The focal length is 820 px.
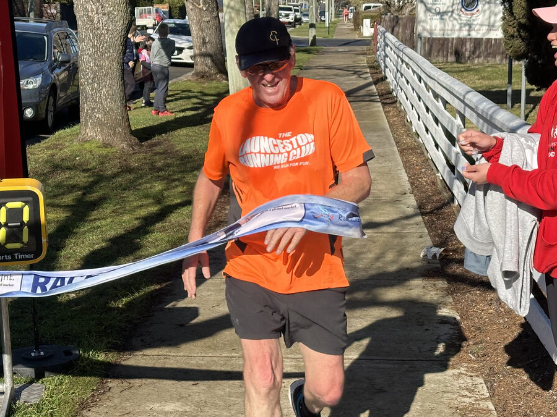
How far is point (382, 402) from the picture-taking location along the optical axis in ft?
14.4

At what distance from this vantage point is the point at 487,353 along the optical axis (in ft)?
16.4

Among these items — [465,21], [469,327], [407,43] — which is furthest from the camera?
[407,43]

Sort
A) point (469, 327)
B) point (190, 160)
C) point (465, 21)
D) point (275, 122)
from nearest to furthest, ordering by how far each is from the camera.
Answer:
point (275, 122)
point (469, 327)
point (190, 160)
point (465, 21)

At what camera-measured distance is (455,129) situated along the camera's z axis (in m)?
8.15

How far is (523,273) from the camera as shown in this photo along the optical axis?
11.1ft

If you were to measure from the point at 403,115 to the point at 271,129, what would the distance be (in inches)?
502

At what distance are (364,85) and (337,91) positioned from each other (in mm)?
18445

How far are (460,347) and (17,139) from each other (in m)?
2.94

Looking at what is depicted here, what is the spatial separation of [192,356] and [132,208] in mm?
4045

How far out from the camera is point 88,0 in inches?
473

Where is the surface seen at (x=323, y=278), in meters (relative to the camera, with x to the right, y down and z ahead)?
(0.19, 0.30, 3.42)

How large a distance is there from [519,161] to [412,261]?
3563 mm

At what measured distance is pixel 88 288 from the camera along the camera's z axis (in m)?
6.36

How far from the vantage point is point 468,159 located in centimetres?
833

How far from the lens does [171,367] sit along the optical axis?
4.91 meters

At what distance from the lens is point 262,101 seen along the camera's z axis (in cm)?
342

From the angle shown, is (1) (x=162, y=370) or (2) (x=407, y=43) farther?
(2) (x=407, y=43)

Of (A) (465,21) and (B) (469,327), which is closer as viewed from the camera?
(B) (469,327)

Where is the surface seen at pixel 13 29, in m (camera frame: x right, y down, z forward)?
(-1.45, -0.98, 4.46)

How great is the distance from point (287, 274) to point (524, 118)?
11.9m

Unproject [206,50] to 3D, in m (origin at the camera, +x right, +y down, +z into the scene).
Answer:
(-1.98, -4.33, 22.36)

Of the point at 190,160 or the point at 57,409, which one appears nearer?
the point at 57,409
